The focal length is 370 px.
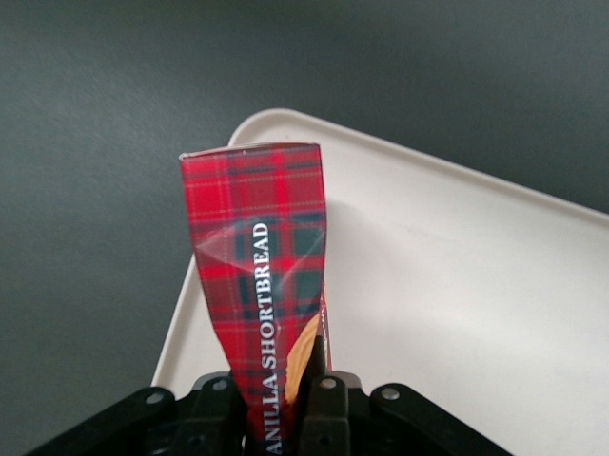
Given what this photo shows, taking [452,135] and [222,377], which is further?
[452,135]

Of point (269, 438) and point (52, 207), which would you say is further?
point (52, 207)

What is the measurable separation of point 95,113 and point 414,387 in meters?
0.280

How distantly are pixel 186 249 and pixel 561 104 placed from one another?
0.280 meters

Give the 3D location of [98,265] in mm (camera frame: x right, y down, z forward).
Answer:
(-136, 21, 240)

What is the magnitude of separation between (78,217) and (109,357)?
9.4cm

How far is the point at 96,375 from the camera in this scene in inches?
9.40

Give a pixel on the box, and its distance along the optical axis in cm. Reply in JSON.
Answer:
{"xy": [262, 285], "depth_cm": 12.0}

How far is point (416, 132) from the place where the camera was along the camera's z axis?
0.834ft

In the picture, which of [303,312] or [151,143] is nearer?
[303,312]

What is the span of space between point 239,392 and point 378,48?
0.773 ft

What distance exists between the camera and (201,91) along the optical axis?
0.246 m

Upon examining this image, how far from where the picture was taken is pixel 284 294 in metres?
0.121

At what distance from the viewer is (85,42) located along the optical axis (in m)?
0.242

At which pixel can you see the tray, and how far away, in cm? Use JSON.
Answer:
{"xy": [457, 275], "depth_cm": 25.2}

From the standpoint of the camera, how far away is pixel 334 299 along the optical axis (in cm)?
24.7

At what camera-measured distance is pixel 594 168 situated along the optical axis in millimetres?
260

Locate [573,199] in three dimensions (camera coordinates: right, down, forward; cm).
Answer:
(18.8, -2.4, 25.9)

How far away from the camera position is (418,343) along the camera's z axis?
0.250 metres
